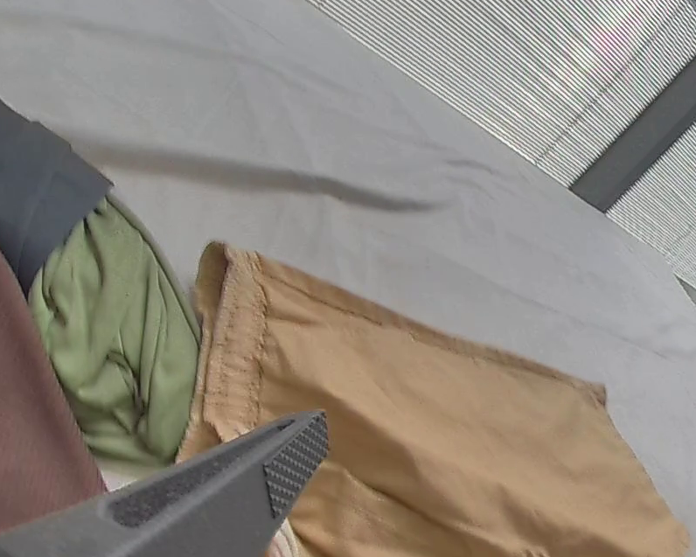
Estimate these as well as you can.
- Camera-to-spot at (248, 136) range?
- 0.481 metres
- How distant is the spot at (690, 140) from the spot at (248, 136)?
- 1.390 metres
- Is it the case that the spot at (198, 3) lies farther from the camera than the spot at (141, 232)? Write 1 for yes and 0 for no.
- 1
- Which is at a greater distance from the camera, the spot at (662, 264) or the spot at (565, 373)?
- the spot at (662, 264)
